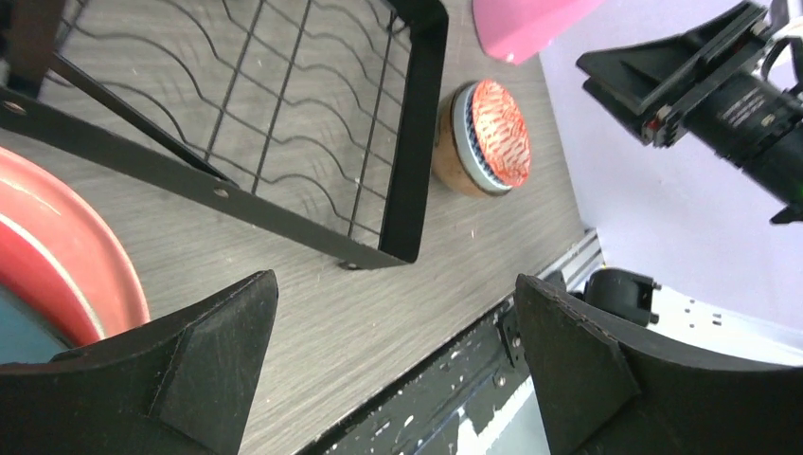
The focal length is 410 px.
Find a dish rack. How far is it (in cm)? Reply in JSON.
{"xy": [272, 95], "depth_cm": 32.0}
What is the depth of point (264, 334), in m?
0.135
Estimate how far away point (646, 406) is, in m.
0.068
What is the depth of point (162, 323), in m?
0.092
